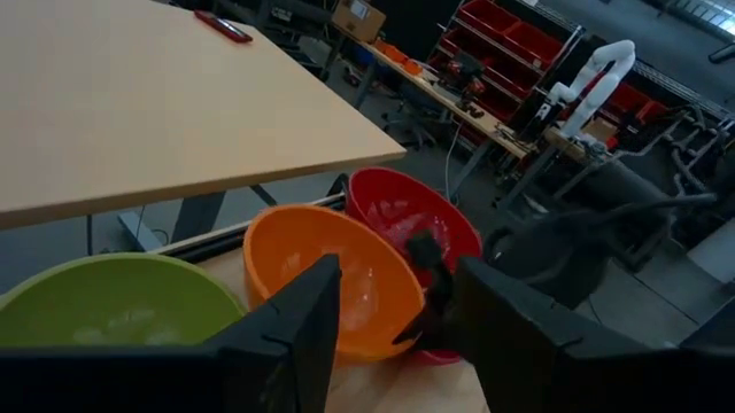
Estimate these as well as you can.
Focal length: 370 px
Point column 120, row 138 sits fifty-three centimetres from the camera.
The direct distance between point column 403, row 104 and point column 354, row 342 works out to three hundred sixty-one centimetres.
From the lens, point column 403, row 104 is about three hundred seventy-nine centimetres away.
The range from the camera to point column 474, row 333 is nine centimetres.
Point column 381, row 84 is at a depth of three hundred seventy-four centimetres.
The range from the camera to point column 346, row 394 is forty-three centimetres.
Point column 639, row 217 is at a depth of thirty centimetres.
